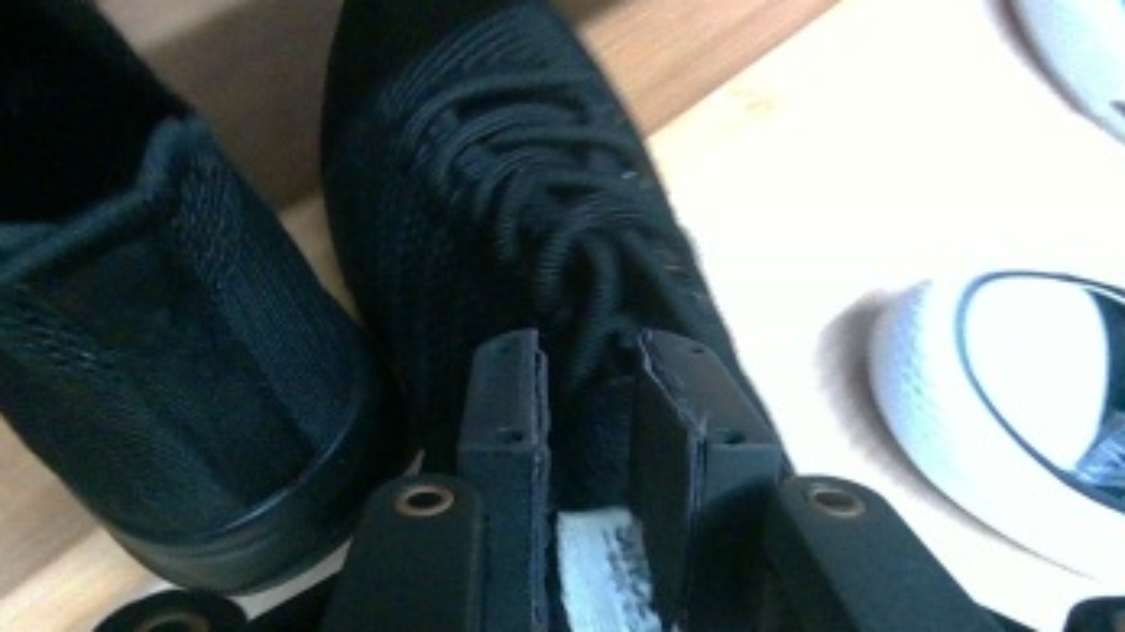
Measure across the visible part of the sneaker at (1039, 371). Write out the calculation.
Real span: about 8.4 cm
Edge pixels: (1039, 273), (1039, 552)
Span in the image = 552 - 273 = 279 px
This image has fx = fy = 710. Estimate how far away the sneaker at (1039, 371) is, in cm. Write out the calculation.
Distance = focal length * real span / span in the image = 710 * 8.4 / 279 = 21.4 cm
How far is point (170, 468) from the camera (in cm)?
13.8
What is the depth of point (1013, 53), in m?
0.308
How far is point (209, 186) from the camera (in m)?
0.120
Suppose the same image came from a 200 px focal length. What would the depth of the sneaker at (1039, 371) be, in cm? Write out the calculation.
Distance = focal length * real span / span in the image = 200 * 8.4 / 279 = 6.0 cm
